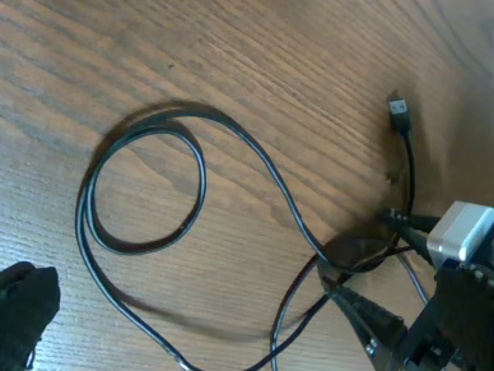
Q: How far do I need to slide sideways to line up with the black plug?
A: 12.9 centimetres to the right.
Q: How far into the scene is the black plug, counting from the camera?
A: 35.2 centimetres.
